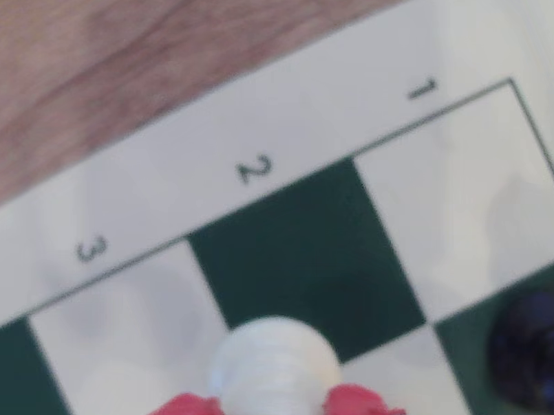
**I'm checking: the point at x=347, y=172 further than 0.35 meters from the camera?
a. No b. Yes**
a

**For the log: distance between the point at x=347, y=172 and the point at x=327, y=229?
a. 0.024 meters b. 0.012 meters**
b

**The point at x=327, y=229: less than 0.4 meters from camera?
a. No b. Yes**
b

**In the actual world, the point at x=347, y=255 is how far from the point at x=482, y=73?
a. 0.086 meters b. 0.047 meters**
b

